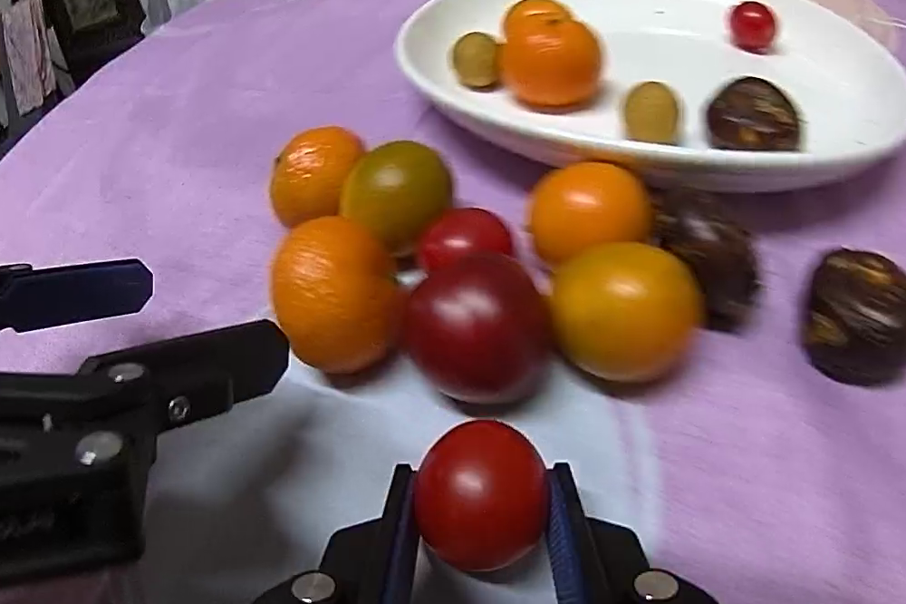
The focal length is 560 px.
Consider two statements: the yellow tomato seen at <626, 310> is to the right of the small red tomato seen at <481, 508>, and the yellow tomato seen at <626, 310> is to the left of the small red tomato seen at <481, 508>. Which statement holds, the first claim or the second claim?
The first claim.

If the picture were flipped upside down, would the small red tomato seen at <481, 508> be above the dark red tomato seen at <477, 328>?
Yes.

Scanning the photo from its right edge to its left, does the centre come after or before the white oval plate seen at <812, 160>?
After.

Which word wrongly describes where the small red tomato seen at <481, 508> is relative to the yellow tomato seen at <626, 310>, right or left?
Right.

